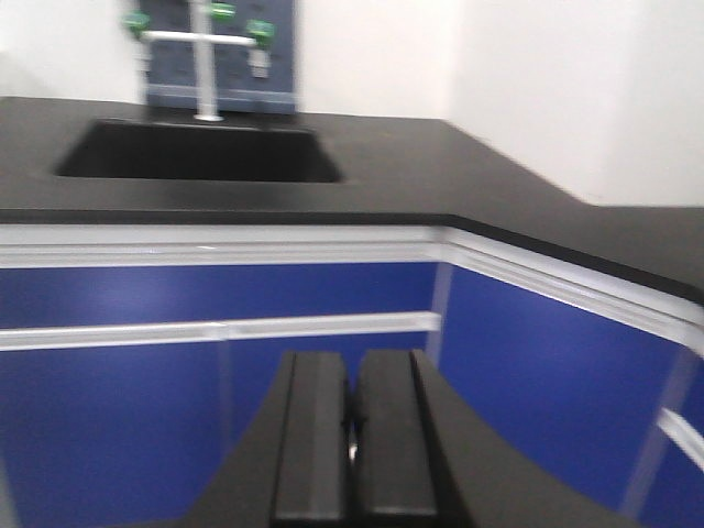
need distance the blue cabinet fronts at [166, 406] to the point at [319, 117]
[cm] Around 87.3 centimetres, point to point.
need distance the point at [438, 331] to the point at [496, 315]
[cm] Around 12.1 centimetres, point to point.
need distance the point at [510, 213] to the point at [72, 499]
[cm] Around 92.3 centimetres, point to point.
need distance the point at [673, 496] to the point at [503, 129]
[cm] Around 82.1 centimetres, point to point.
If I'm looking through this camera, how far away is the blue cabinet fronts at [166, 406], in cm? About 93.4 centimetres from the camera.
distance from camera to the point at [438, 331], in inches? It's 38.2 inches away.
